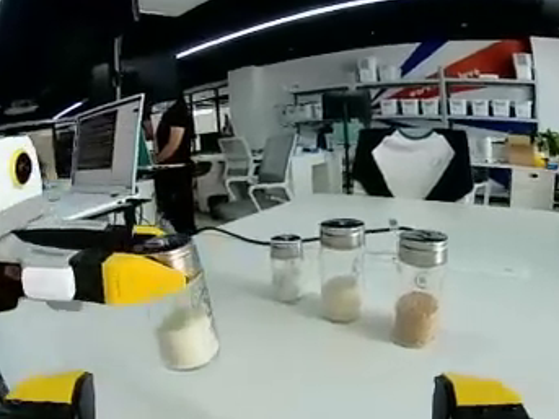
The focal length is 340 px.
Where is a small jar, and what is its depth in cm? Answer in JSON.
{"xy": [341, 233], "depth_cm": 38.1}
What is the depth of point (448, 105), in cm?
408.2
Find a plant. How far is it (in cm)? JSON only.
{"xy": [551, 142], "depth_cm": 210.8}
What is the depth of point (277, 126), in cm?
583.0
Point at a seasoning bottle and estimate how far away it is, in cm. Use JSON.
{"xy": [287, 248], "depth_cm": 45.1}
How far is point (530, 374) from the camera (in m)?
0.242
